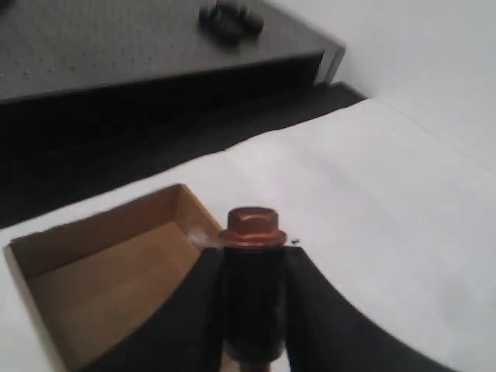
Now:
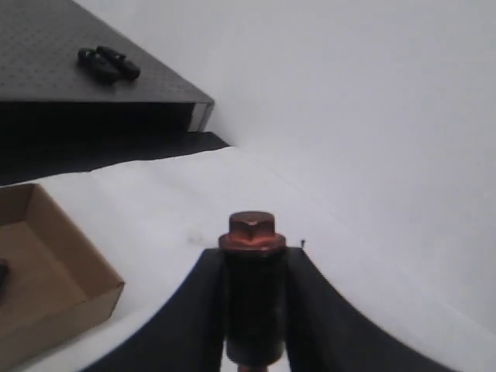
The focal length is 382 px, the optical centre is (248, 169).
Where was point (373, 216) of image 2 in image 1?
out of view
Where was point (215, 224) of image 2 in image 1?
[359, 204]
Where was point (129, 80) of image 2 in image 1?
[253, 36]
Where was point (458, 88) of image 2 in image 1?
out of view
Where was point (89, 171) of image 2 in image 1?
[224, 150]
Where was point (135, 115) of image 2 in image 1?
[261, 76]
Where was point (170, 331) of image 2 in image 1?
on the gripper
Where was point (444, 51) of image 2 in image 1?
out of view
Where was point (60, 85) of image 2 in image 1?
[186, 55]
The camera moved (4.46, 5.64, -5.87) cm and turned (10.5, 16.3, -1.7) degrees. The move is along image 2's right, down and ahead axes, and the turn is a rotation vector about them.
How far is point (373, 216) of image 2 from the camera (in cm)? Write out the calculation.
Same point in image 1: out of view, so can't triangulate
Estimated depth ~ 65.2 cm
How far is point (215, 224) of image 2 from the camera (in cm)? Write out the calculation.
Same point in image 1: (359, 204)
Lens distortion: small
With the camera's turn undone = (359, 204) rotated by (-10.5, -16.3, 1.7) degrees = (247, 276)
Disparity in y = 276 - 224 = 52 px
Pixels from centre = 276 - 169 = 107 px
Depth = (focal length * move down - pixels from centre * move ahead) / disparity = (382 * 5.64 - 107 * (-5.87)) / 52 = (2154.48 - (-628.09)) / 52 = 2782.57 / 52 = 53.5 cm
